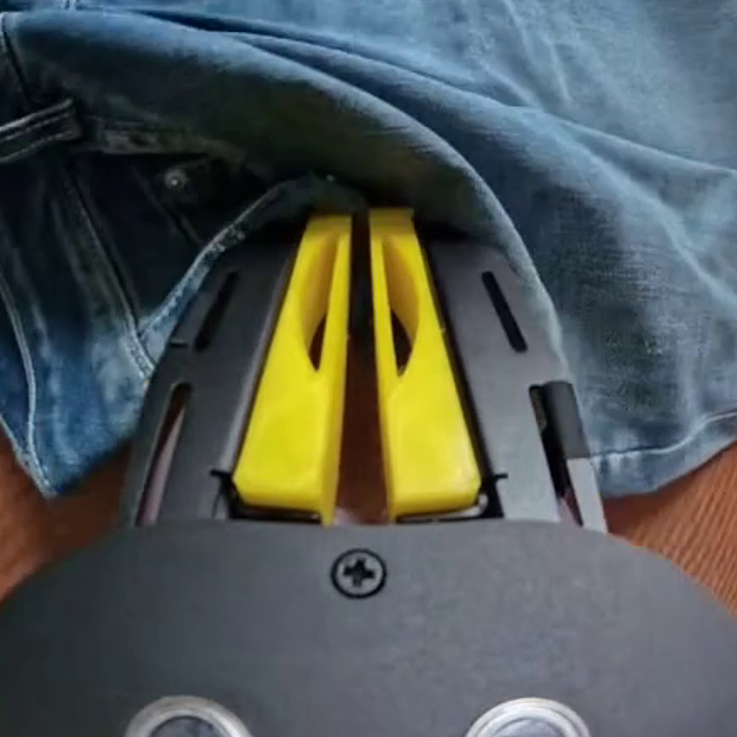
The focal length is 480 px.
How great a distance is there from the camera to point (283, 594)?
56mm

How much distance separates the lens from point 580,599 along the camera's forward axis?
55 millimetres

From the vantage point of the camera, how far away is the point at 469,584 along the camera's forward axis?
0.057 metres

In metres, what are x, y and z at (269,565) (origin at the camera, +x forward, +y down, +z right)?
(0.058, 0.025, -0.012)

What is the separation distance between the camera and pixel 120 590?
2.13 inches

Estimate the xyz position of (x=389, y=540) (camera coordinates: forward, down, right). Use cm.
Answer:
(6.1, 2.2, 0.3)

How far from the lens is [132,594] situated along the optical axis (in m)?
0.054

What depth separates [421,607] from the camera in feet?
0.182

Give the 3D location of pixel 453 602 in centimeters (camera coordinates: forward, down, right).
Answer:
(5.6, 2.9, 1.0)

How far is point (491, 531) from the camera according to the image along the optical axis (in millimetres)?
61

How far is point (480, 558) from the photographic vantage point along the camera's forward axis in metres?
0.059

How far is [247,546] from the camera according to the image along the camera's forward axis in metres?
0.059
